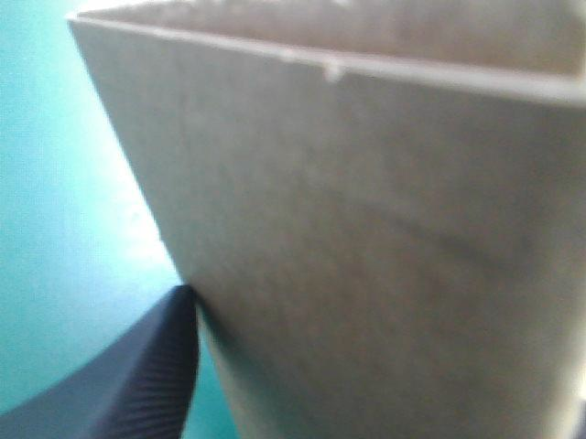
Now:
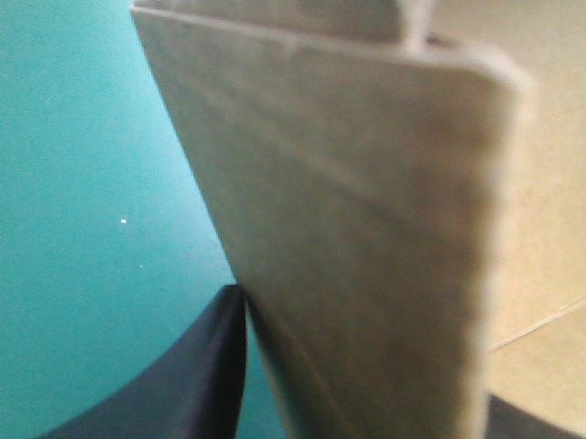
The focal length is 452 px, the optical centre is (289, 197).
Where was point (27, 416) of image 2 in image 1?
out of view
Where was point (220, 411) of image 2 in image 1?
on the gripper
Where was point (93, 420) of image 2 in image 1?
on the gripper
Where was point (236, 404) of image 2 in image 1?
on the gripper
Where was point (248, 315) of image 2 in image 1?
on the gripper
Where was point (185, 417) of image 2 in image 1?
on the gripper
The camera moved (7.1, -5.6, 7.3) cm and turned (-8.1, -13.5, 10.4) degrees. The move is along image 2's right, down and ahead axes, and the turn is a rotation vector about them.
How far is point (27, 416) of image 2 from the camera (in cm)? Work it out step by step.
Match in image 1: out of view, so can't triangulate
Depth by eye: about 31.0 cm
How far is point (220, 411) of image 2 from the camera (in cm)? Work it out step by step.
Match in image 1: it moves with the camera, so can't triangulate
Depth by eye: about 8.4 cm
